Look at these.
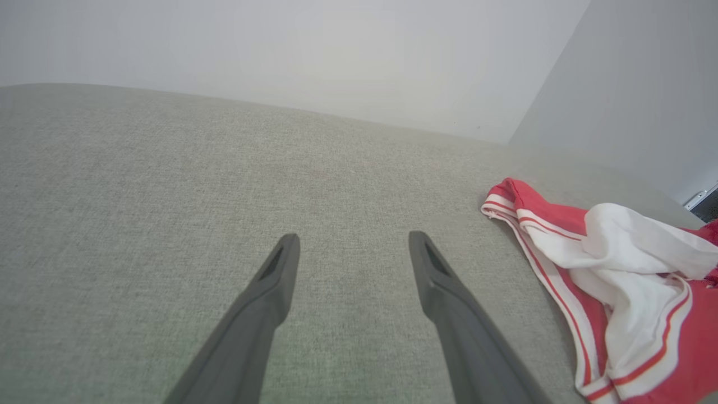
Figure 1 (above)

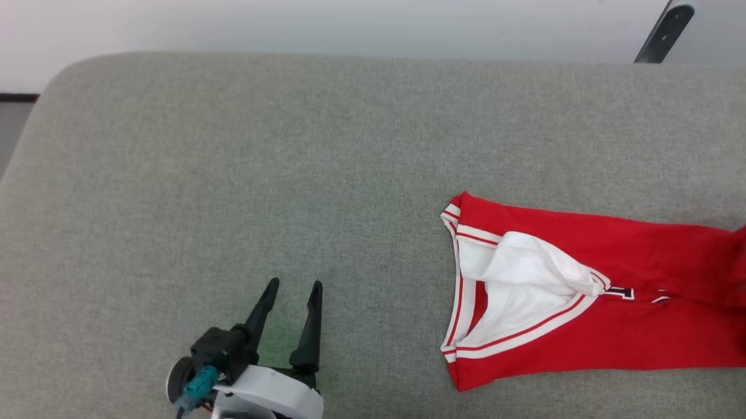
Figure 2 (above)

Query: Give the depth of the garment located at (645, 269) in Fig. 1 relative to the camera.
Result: 180 millimeters
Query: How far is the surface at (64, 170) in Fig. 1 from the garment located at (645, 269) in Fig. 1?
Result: 428 millimeters
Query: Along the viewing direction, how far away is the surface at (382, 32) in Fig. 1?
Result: 509 millimeters
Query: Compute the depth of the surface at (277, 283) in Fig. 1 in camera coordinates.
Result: 75 millimeters
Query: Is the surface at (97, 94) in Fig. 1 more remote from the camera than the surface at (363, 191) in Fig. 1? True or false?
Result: true
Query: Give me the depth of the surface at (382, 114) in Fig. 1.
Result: 606 millimeters
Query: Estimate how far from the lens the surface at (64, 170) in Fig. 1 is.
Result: 198 millimeters
